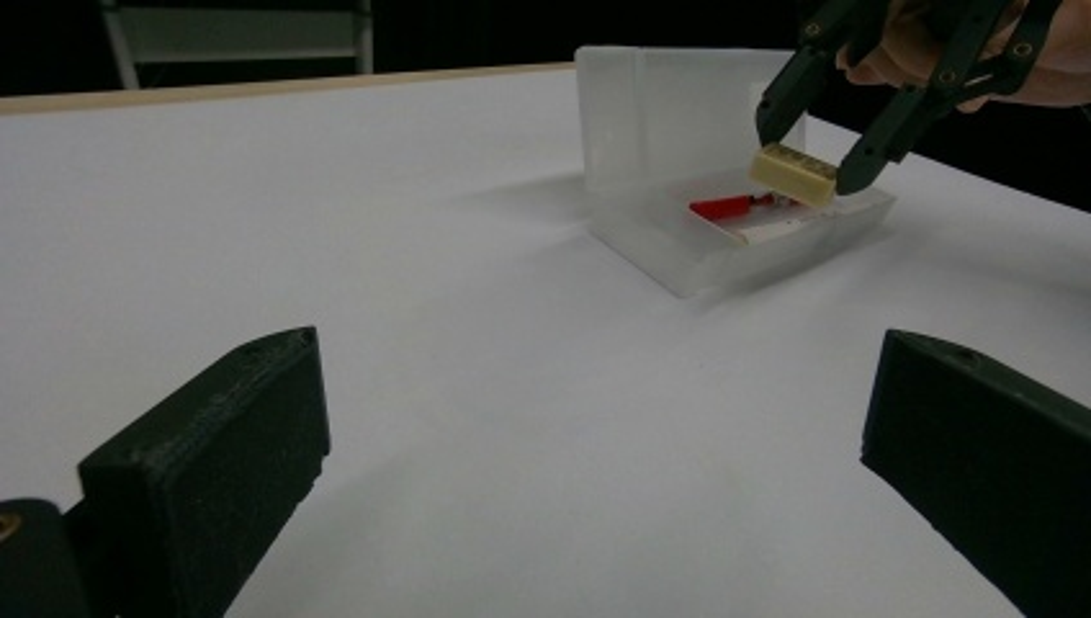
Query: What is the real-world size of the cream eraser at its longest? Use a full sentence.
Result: Judging from the image, the cream eraser is about 3.2 centimeters long.
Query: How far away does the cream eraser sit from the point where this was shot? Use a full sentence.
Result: The cream eraser appears at a camera distance of 21.4 centimeters.
